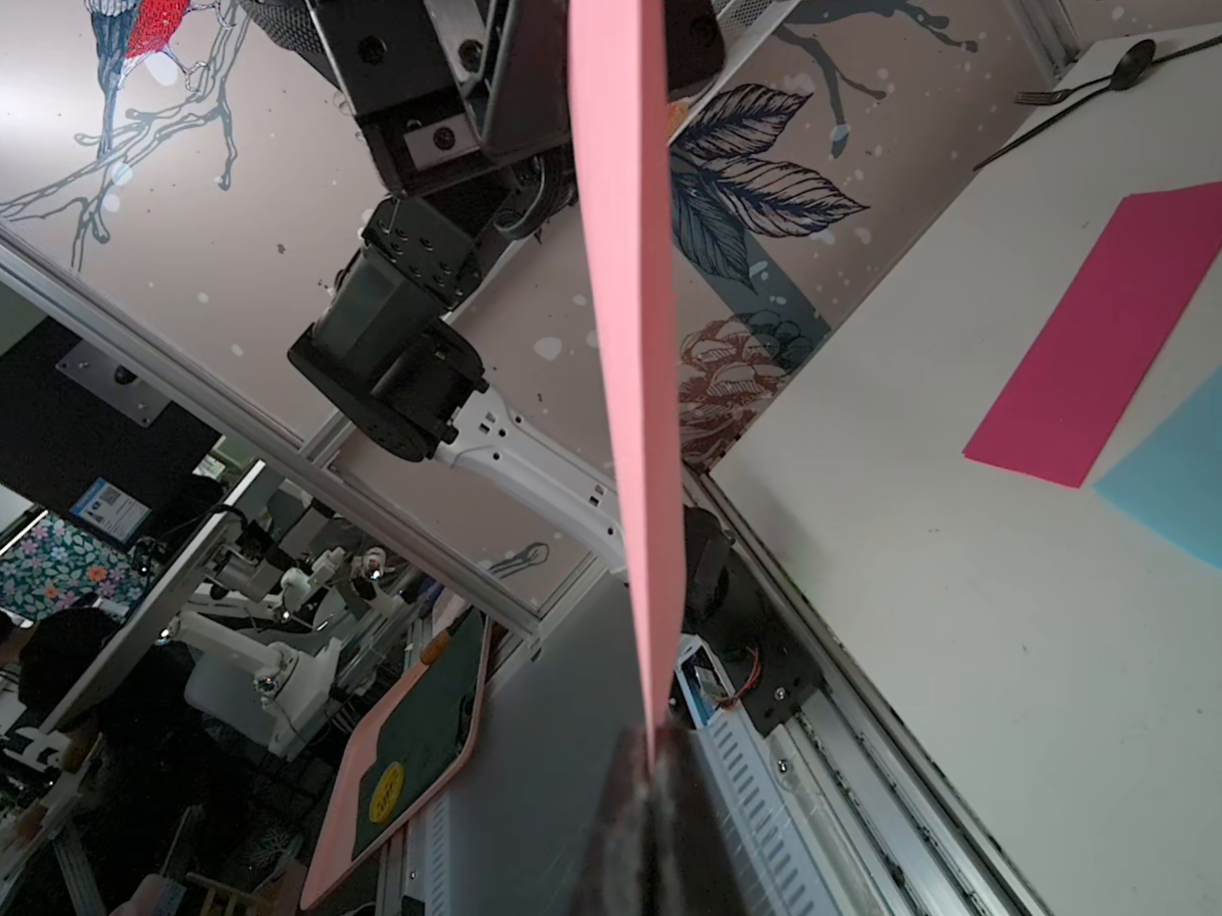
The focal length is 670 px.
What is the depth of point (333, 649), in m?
1.386
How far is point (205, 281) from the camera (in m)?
0.729
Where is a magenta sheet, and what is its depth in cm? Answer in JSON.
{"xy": [1050, 423], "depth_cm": 55.7}
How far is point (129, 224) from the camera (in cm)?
69.5
